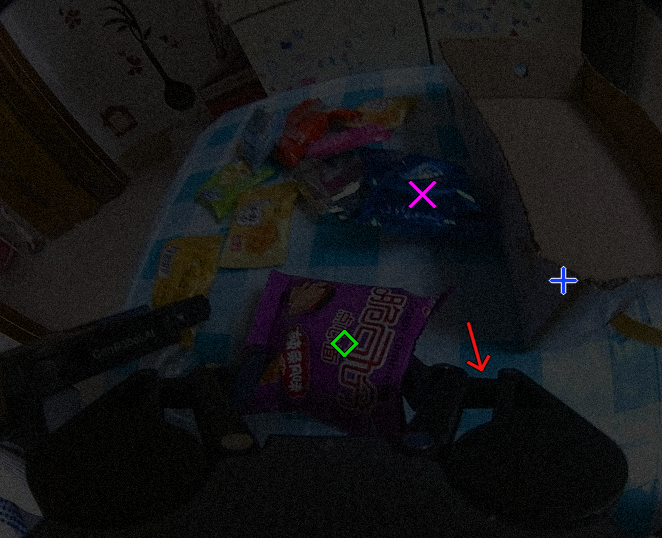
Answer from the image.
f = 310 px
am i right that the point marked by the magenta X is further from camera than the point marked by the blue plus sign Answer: Yes.
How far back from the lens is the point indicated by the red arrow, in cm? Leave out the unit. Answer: 16.2
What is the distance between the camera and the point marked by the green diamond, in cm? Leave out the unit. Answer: 11.8
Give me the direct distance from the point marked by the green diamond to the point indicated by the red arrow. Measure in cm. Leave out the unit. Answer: 10.1
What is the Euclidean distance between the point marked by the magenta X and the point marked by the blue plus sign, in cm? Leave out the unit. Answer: 10.2
